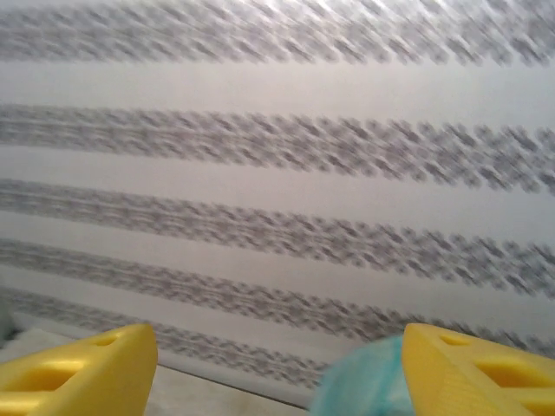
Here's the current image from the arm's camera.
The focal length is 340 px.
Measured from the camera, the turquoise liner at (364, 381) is 351 mm away.
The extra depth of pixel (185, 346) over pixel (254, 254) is 130 mm.
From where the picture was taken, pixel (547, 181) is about 376 mm away.
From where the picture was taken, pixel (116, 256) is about 624 mm away.
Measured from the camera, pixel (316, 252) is 499 mm away.
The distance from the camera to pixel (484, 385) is 61 mm.
